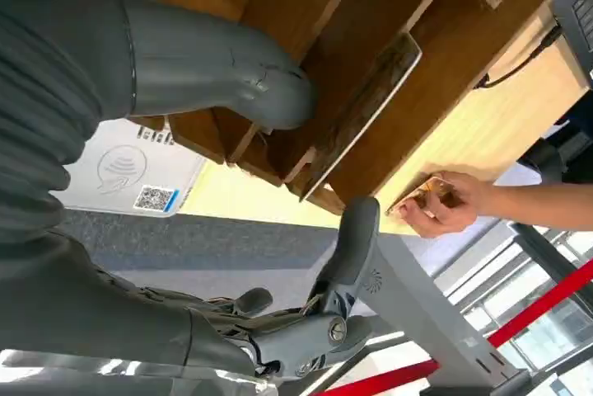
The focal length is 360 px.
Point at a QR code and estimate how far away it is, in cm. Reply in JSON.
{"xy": [156, 197], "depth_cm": 25.0}
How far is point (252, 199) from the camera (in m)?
0.34
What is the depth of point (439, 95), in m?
0.14
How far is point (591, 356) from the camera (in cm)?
271.6
